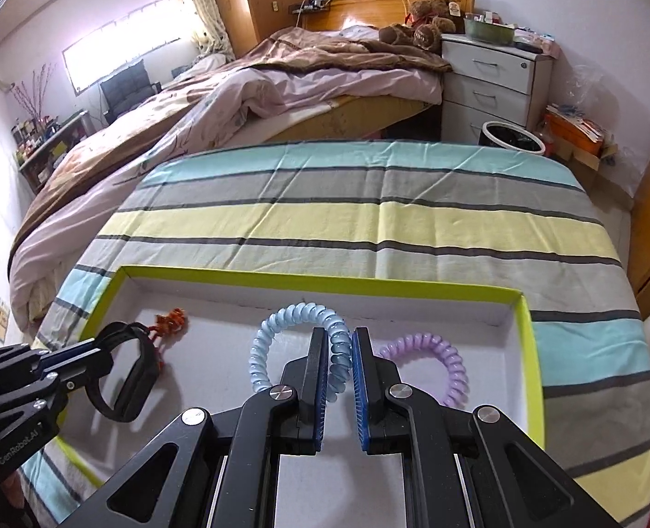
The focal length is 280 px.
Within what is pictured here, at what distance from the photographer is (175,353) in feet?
0.545

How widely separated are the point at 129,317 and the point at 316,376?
0.629 ft

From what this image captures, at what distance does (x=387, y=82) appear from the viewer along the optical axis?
81.3cm

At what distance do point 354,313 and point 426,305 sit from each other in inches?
1.59

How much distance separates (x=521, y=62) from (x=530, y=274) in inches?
39.67

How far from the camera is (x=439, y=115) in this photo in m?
1.093

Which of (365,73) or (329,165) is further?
(365,73)

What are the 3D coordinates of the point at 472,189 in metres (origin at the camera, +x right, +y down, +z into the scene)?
(0.133, -0.068, 0.226)

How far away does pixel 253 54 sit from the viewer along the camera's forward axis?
5.370 ft

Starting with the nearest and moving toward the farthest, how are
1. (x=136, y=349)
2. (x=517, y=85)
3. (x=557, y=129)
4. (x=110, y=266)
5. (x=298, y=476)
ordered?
(x=298, y=476)
(x=136, y=349)
(x=110, y=266)
(x=517, y=85)
(x=557, y=129)

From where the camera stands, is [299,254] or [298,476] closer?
[298,476]

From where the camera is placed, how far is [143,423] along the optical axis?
135 mm

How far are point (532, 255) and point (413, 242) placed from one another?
3.74 inches

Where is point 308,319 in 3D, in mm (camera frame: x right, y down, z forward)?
(-8, 27, 136)

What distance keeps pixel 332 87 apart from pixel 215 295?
84.1cm

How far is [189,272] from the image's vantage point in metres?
0.174

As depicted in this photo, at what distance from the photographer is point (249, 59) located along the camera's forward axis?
1.597 metres

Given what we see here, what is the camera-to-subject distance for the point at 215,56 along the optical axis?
1.935m

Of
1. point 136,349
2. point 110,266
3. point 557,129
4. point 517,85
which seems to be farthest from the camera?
point 557,129

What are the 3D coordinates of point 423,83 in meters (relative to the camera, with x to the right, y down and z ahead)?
(0.363, -0.680, 0.863)

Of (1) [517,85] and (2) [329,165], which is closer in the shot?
(2) [329,165]

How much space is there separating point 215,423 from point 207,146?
27.81 inches

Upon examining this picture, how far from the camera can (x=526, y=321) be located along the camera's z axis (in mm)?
111
